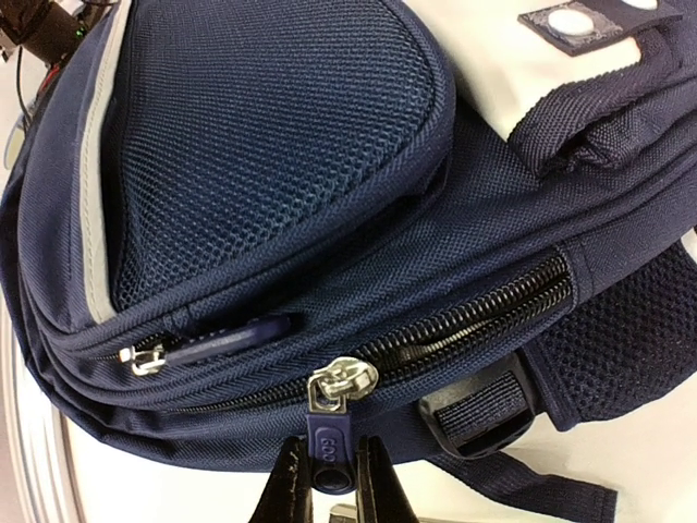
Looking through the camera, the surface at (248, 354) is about 0.086 meters away.
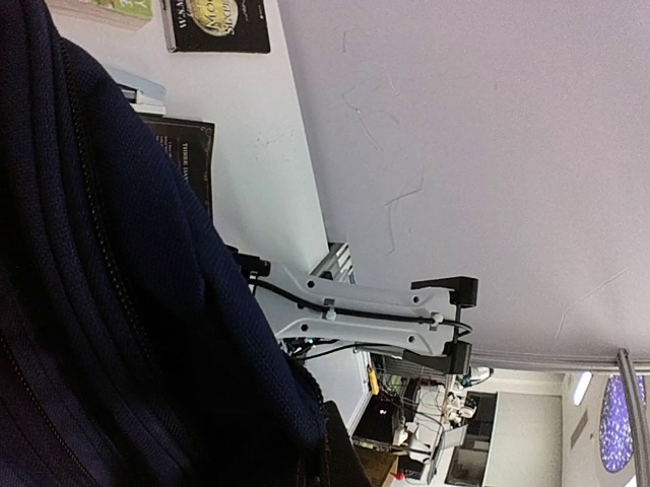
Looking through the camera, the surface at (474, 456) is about 3.933 meters away.
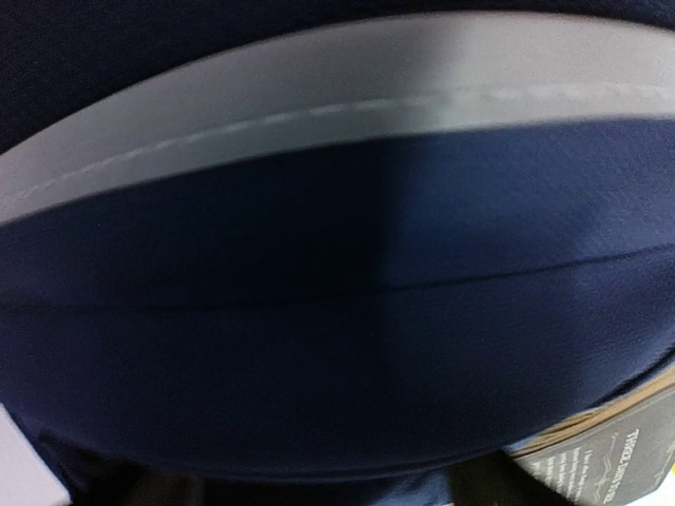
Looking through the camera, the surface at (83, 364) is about 0.069 meters away.
